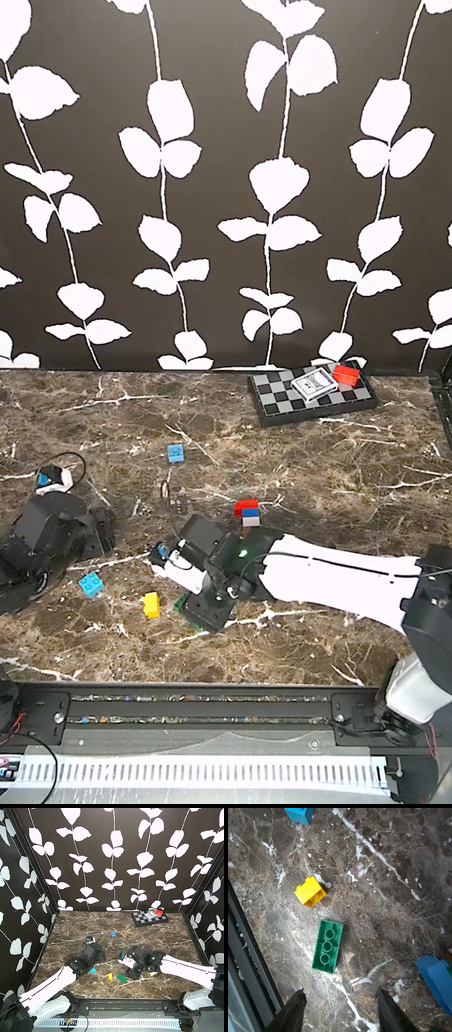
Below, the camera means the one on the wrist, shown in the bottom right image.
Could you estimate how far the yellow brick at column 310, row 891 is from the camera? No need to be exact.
6 inches
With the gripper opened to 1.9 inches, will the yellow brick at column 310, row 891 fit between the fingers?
yes
